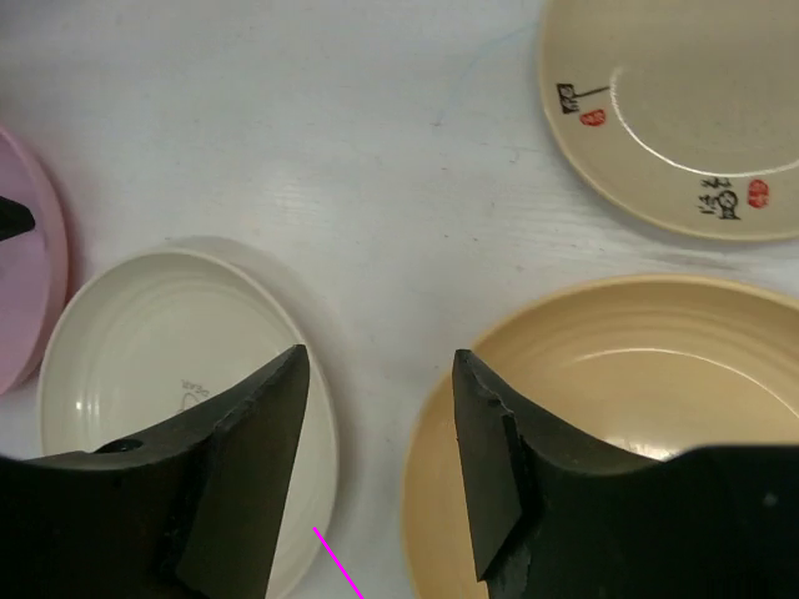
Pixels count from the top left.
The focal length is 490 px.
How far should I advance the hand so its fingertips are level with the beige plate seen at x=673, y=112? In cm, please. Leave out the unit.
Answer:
10.0
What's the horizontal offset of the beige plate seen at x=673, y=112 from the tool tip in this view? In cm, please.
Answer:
right 11.4
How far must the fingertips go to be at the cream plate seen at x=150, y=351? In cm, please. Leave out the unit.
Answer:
19.6
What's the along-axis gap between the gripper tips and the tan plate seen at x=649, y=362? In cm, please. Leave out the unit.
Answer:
2.6
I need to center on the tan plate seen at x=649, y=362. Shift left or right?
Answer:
right
